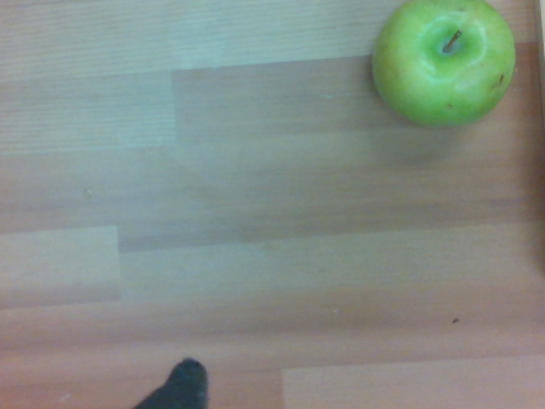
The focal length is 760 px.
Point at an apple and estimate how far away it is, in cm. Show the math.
Pixel: (444, 54)
Opposite edges: (374, 57), (514, 57)
Span in the image = 514 - 374 = 140 px
Actual span ~ 6.3 cm
Depth = focal length * actual span / span in the image = 760 * 6.3 / 140 = 34.2 cm
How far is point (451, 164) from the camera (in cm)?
39.3
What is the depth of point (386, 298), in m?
0.39
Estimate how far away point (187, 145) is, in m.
0.40
